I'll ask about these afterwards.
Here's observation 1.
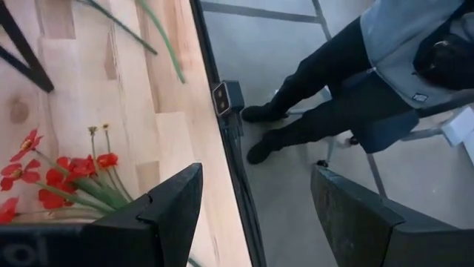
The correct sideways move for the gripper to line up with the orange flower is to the left.
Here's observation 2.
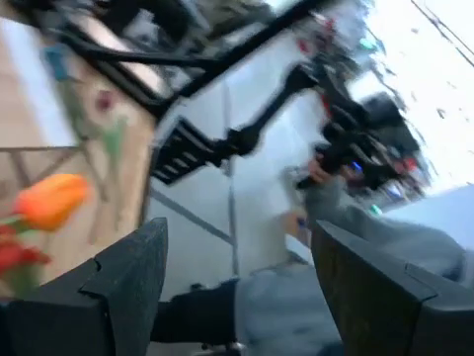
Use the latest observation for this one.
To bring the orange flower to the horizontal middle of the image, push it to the right.
